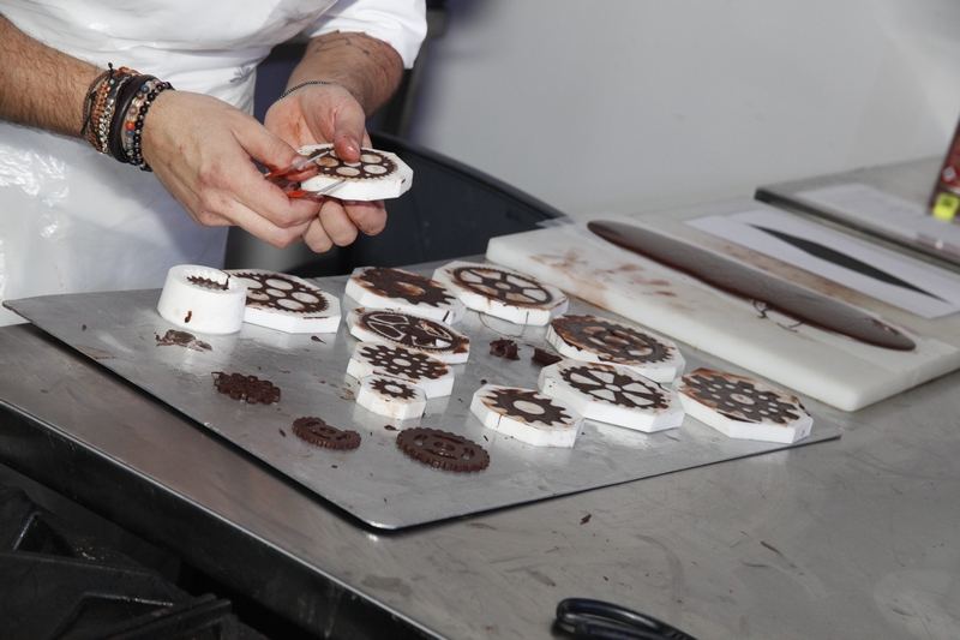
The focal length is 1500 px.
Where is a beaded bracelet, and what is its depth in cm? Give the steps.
Position in the image: (138, 126)
Edge pixels: (133, 163), (157, 82)
Apparent size = sqrt((157 - 133)**2 + (163 - 82)**2) = 84 px
True size ~ 6.4 cm
Distance from the camera = focal length * true size / apparent size = 1500 * 6.4 / 84 = 114.3 cm
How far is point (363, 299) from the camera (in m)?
1.207
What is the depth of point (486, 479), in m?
0.987
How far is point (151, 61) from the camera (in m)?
1.284
